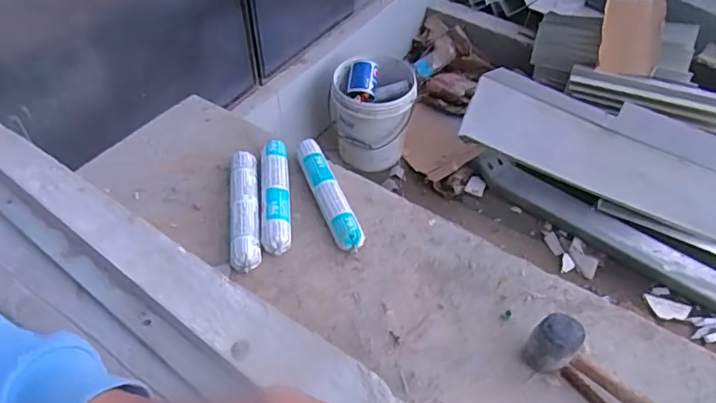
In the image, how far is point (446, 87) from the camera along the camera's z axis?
2350 millimetres

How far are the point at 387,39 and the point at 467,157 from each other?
0.70 m

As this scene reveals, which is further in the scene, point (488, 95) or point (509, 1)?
point (509, 1)

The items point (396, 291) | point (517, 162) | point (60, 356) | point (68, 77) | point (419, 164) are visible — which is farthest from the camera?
point (419, 164)

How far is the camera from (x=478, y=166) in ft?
6.84

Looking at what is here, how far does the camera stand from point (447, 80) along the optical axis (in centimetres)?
234.6

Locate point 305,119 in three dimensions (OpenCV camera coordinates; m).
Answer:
(-0.220, -0.344, 2.249)

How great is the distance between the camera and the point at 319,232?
39.20 inches

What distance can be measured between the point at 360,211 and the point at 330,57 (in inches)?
48.39

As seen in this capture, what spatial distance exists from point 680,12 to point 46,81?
1994 mm

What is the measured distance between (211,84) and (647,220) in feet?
4.98

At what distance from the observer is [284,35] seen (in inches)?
80.10

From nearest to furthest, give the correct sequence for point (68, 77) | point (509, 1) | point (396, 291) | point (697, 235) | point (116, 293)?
point (116, 293) → point (396, 291) → point (68, 77) → point (697, 235) → point (509, 1)

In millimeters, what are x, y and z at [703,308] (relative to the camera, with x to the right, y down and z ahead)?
(1070, 330, 1649)

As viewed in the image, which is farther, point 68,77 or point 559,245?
point 559,245

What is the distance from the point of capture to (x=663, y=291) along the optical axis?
1.73 metres

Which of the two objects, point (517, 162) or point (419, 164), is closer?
point (517, 162)

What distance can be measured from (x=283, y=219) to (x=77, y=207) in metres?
0.48

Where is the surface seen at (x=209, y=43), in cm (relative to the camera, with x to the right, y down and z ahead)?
(-49.3, -52.5, 176.4)

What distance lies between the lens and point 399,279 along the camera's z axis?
0.91 metres

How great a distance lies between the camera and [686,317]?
1663 mm

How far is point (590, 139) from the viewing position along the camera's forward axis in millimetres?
1774

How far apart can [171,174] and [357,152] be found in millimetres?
1082
